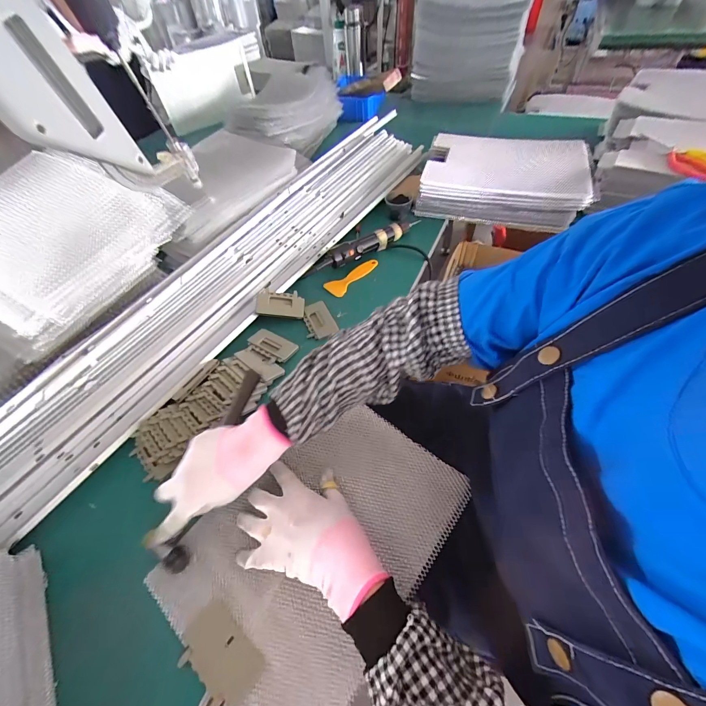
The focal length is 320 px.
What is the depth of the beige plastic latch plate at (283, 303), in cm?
60.9
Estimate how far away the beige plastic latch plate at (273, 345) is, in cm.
56.9
